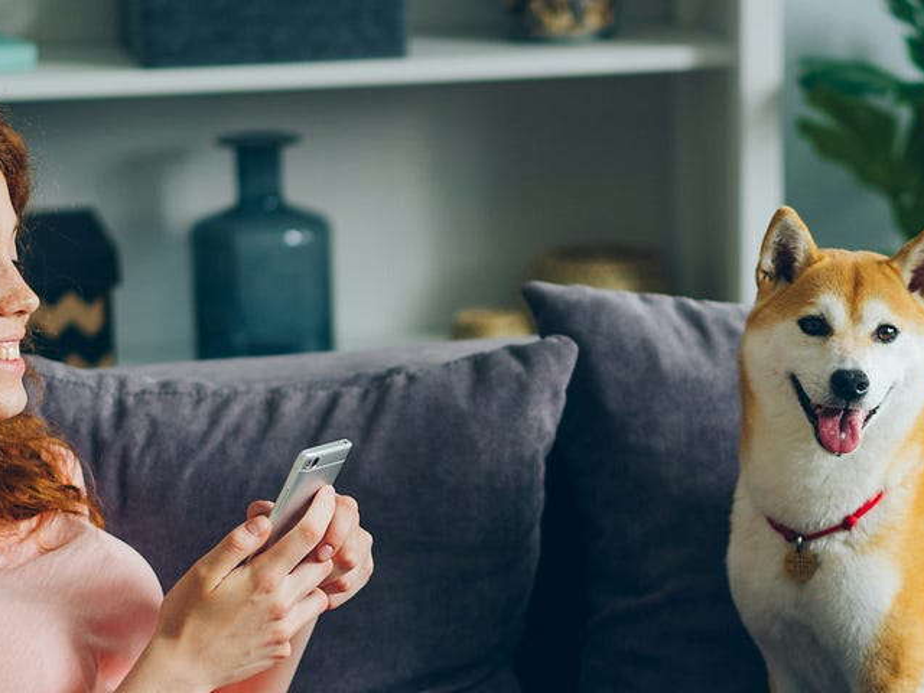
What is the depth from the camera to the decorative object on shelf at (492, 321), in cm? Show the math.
Edges: (450, 322), (533, 323)
True size across the line of sight ≈ 9.7 cm
Apparent size = √((533 − 450)² + (323 − 322)²) = 83 px
Focal length ≈ 1900 px
Depth = focal length × true size ÷ apparent size = 1900 × 9.7 ÷ 83 = 222.0 cm
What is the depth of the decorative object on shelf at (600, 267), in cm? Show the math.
Edges: (536, 259), (667, 273)
True size across the line of sight ≈ 15.6 cm
Apparent size = √((667 − 536)² + (273 − 259)²) = 132 px
Depth = focal length × true size ÷ apparent size = 1900 × 15.6 ÷ 132 = 224.5 cm
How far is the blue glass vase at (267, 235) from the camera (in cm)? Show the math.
Edges: (255, 129), (266, 356)
True size across the line of sight ≈ 26.1 cm
Apparent size = √((266 − 255)² + (356 − 129)²) = 227 px
Depth = focal length × true size ÷ apparent size = 1900 × 26.1 ÷ 227 = 218.5 cm
